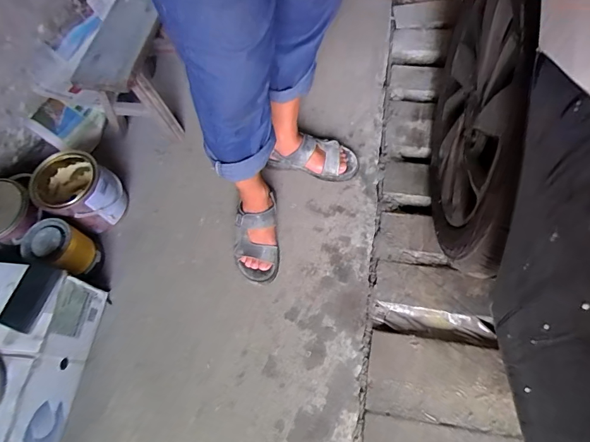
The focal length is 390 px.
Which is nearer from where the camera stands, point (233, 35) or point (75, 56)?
point (233, 35)

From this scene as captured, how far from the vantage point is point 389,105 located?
1.17m

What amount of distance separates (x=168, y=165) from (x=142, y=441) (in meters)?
0.70

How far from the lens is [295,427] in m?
0.78

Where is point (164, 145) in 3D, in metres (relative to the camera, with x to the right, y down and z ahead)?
(-0.397, -0.230, 1.178)

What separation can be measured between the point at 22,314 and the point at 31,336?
1.69 inches

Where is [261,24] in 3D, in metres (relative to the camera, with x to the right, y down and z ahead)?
(-0.044, -0.256, 0.506)

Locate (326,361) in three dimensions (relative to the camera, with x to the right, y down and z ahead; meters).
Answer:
(0.068, 0.299, 0.825)

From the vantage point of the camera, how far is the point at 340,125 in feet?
3.54

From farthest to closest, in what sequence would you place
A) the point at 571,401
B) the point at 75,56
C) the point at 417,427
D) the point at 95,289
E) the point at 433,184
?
the point at 75,56
the point at 433,184
the point at 95,289
the point at 417,427
the point at 571,401

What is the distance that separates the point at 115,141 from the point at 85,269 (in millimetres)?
423

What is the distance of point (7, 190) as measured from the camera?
0.85 meters

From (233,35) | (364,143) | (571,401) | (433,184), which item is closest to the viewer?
(571,401)

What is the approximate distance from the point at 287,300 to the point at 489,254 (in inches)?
17.97

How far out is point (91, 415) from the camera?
0.79 meters

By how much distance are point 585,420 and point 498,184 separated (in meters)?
0.30

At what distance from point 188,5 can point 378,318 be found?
706 mm

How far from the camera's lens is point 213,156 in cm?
72.7

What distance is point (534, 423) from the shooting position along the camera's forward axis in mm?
432

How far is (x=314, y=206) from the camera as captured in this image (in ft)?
3.22

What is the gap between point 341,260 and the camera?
91.8cm

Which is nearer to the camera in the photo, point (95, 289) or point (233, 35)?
point (233, 35)

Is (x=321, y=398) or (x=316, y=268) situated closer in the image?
(x=321, y=398)
